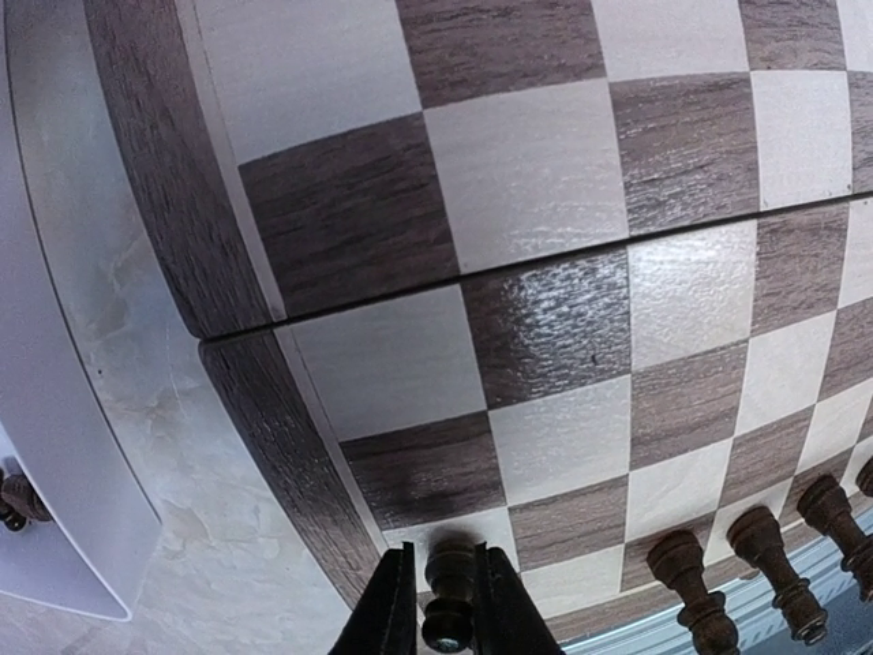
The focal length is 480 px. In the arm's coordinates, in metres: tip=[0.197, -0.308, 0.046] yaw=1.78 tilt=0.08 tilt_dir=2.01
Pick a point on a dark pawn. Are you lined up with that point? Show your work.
Dark pawn: at (674, 560)
Going straight down, the gripper lands at: (443, 566)
Gap right in the picture ≈ 0.067 m
Gap up in the picture ≈ -0.026 m
Picture right, in the arm's axes = (cos(yaw), sin(yaw)) = (cos(1.78), sin(1.78)) = (-0.208, 0.978)
Picture up, in the arm's axes = (-sin(yaw), cos(yaw)) = (-0.978, -0.208)
Move = gap right × picture right + gap up × picture up = 0.067 × (-0.208, 0.978) + (-0.026) × (-0.978, -0.208) = (0.011, 0.071) m
Target = tip + move = (0.197, -0.308) + (0.011, 0.071) = (0.208, -0.237) m
Distance to move = √(0.011² + 0.071²) = 0.072 m
Lined up (within 0.02 m)? 0.072 ≥ 0.02, so no
